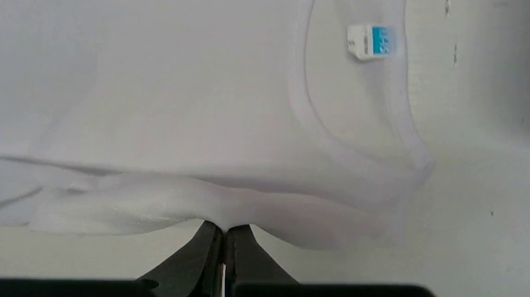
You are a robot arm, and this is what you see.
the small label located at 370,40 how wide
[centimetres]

Side to side, the width of the small label located at 370,40 is about 3 centimetres.

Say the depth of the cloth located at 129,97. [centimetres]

The camera is separated from the cloth located at 129,97 by 29 centimetres.

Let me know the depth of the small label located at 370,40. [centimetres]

From the viewpoint of this photo, the small label located at 370,40 is 25 centimetres away.

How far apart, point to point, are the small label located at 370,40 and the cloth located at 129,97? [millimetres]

As the crow flies, the small label located at 370,40 to the cloth located at 129,97 is 187 millimetres.

